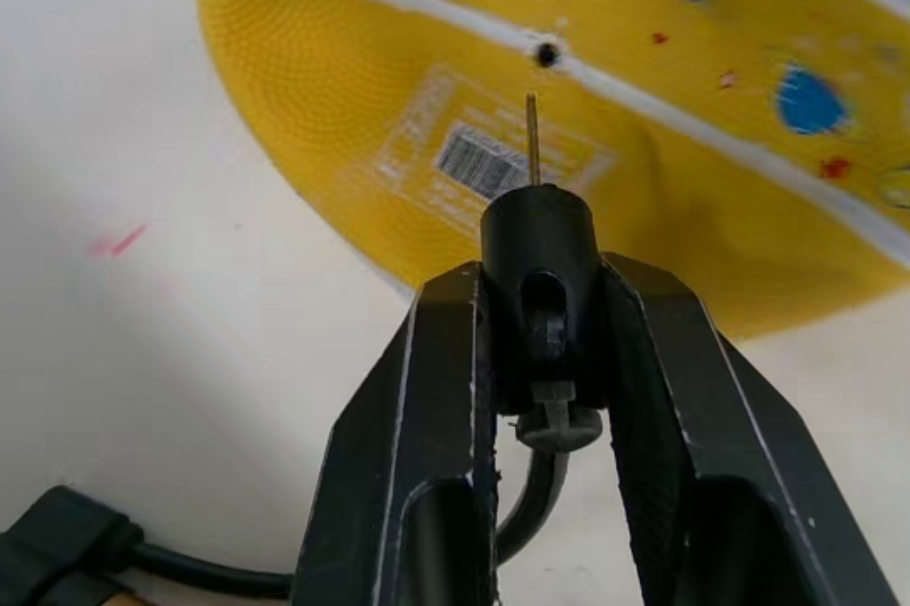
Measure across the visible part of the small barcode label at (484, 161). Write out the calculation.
True size ≈ 1.2 cm
Opposite edges: (471, 188), (496, 141)
Size in the image = √((496 − 471)² + (188 − 141)²) = 53 px
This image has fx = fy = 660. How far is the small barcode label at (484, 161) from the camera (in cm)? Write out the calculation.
Depth = focal length × true size ÷ size in the image = 660 × 1.2 ÷ 53 = 14.9 cm
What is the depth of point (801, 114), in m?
0.12
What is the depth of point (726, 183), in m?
0.13
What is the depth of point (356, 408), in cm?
6.8
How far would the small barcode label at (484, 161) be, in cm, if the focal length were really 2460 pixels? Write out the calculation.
Depth = focal length × true size ÷ size in the image = 2460 × 1.2 ÷ 53 = 55.7 cm
